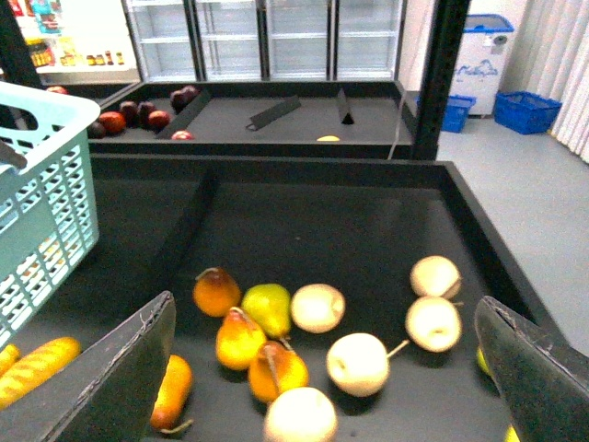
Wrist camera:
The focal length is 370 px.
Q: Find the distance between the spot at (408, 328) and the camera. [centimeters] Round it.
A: The z-distance from the camera to the spot at (408, 328) is 55 centimeters.
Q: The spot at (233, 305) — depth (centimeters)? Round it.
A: In this image, the depth of the spot at (233, 305) is roughly 60 centimeters.
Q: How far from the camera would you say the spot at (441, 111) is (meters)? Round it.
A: Looking through the camera, the spot at (441, 111) is about 0.86 meters away.
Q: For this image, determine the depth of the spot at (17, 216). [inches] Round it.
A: The camera sees the spot at (17, 216) at a depth of 13 inches.
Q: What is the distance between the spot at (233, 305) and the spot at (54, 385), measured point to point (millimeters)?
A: The distance from the spot at (233, 305) to the spot at (54, 385) is 551 millimeters.
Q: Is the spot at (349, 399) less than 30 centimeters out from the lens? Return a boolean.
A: False
